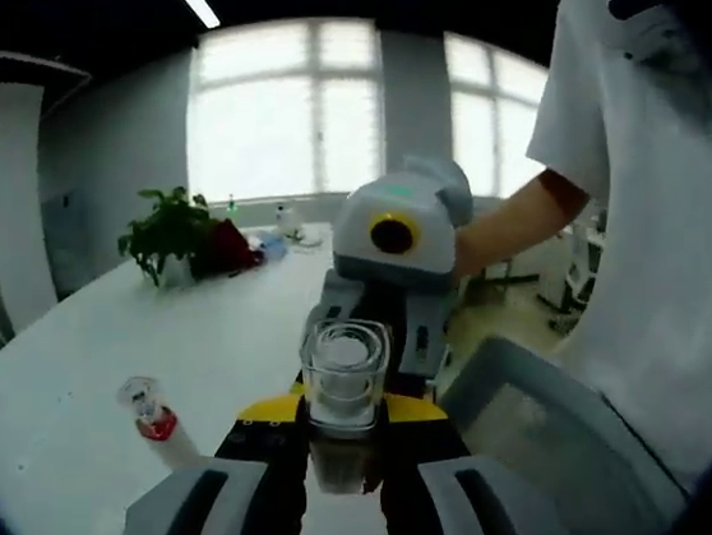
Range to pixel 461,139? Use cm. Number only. 229.3
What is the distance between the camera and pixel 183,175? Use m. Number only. 1.991
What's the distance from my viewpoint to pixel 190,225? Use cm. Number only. 77.4
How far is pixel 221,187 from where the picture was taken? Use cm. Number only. 215.8
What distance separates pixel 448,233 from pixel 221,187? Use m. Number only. 2.480
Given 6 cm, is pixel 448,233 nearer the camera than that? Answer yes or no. no
